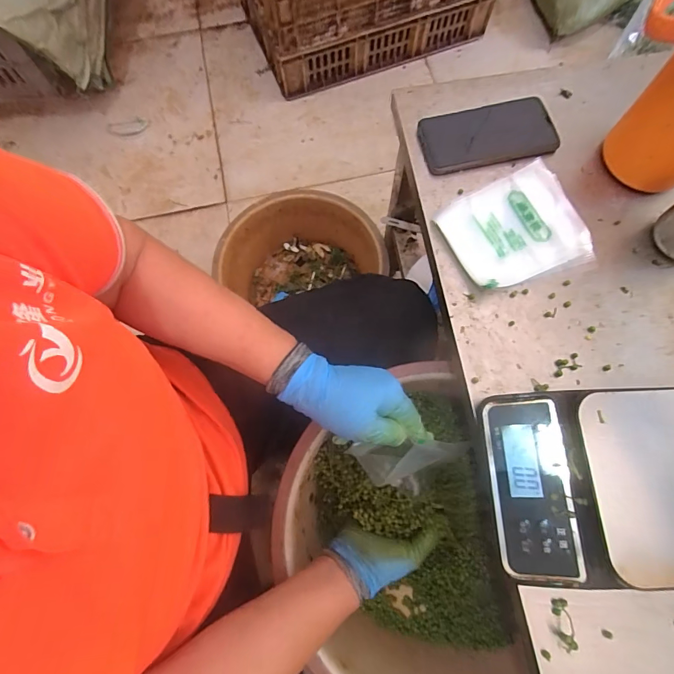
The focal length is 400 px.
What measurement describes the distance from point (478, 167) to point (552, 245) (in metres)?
0.125

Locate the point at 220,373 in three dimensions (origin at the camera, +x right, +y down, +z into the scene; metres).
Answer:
(-0.141, 0.045, 0.483)

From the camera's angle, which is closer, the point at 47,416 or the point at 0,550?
the point at 0,550

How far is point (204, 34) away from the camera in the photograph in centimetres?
124.0

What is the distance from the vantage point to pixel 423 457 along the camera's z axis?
0.374 metres

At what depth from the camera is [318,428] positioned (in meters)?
0.459

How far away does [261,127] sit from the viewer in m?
1.078

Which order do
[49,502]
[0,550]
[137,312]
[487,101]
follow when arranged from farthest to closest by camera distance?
[487,101] > [137,312] > [49,502] > [0,550]

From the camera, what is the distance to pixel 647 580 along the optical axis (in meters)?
0.294

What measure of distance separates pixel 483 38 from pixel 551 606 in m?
1.394

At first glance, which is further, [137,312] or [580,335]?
[580,335]

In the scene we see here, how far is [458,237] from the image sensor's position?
0.421 metres

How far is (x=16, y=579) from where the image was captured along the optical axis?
17.0 centimetres

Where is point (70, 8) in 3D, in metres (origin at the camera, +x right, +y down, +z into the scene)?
(-0.650, -0.801, 0.972)

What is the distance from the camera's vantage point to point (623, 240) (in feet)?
1.446

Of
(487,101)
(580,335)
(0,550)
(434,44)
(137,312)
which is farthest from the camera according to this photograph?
(434,44)

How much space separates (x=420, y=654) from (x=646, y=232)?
55.1cm

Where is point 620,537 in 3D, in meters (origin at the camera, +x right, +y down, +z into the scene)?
(0.217, 0.153, 0.305)

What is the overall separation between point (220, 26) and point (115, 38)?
0.344 metres

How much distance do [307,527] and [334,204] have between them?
62.4cm

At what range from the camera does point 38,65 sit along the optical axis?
1094 millimetres

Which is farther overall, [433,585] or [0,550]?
[433,585]

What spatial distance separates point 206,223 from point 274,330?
2.532 feet
